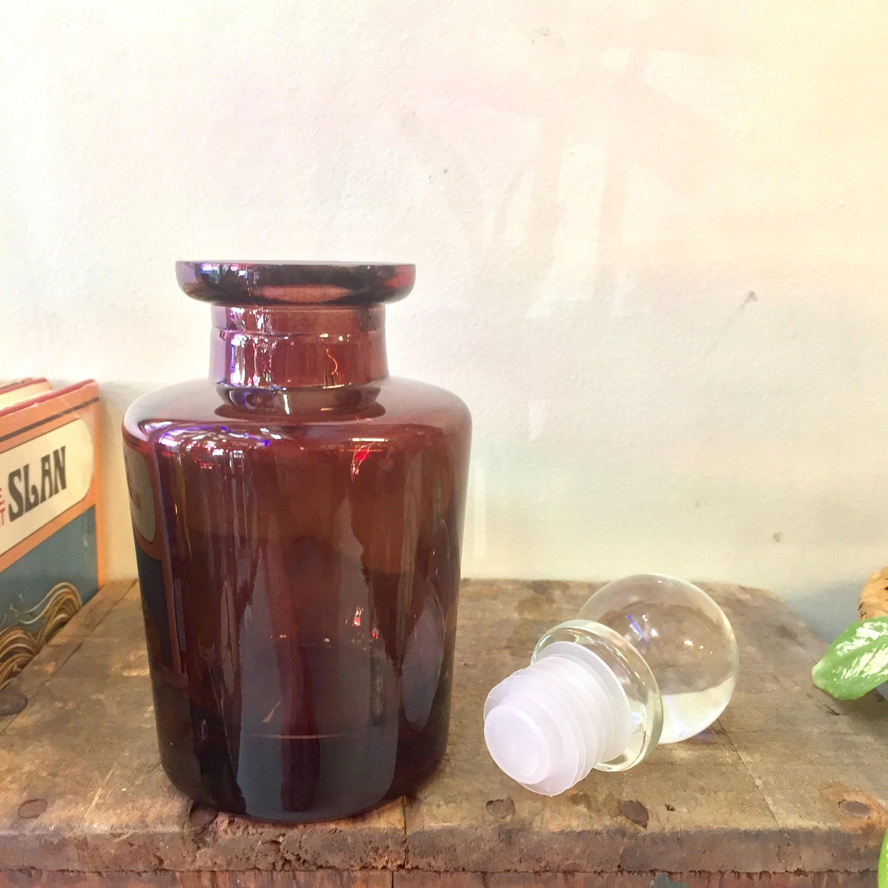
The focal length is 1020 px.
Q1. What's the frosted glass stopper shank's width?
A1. roughly 4.6 cm

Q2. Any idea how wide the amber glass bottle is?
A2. 9.9 cm

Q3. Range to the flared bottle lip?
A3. 29.7 cm.

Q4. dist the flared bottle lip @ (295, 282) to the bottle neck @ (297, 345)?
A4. Estimated: 2.2 cm.

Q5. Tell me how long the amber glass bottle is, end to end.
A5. 17.0 cm.

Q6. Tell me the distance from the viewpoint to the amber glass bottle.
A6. I'd estimate 30.5 cm.

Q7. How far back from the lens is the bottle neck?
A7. I'd estimate 31.1 cm.

